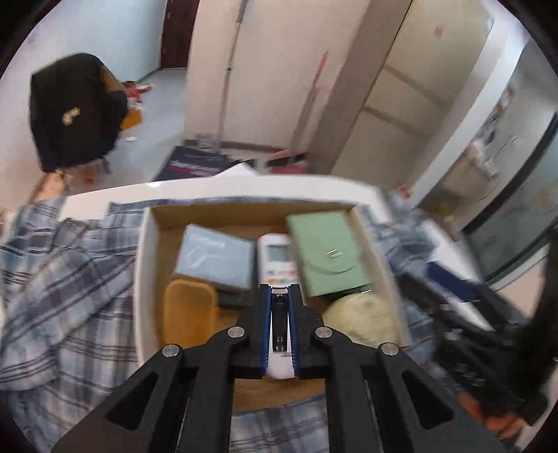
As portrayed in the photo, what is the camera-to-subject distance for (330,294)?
202 mm

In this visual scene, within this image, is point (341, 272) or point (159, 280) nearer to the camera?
point (159, 280)

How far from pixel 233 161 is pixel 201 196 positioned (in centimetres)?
123.3

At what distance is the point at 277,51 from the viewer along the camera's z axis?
0.92 m

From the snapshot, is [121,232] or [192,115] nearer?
[121,232]

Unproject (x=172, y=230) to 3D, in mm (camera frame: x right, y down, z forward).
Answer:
(-115, -5, 212)

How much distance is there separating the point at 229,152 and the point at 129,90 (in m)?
1.55

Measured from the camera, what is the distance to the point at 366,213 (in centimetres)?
32.4

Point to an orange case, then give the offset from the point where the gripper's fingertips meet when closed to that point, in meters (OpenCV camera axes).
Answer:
(188, 315), offset (-0.069, 0.027, 0.017)

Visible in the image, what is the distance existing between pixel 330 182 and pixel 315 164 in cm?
116.2

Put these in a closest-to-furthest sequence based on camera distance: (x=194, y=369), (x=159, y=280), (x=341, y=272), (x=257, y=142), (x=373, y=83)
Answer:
(x=194, y=369)
(x=159, y=280)
(x=341, y=272)
(x=373, y=83)
(x=257, y=142)

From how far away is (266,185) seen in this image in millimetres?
308

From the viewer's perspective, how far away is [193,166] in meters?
1.28

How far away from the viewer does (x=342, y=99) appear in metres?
1.04

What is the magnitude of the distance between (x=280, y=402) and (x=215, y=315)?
87 millimetres

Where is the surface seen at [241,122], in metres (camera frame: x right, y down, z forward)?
(-0.254, -0.778, 1.311)

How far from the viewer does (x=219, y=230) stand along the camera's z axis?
0.23 meters

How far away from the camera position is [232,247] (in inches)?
7.21
